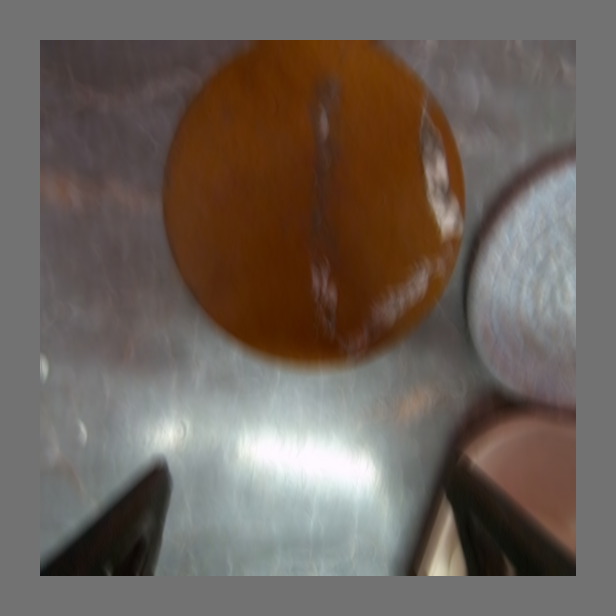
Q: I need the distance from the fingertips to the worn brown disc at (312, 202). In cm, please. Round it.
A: 9 cm
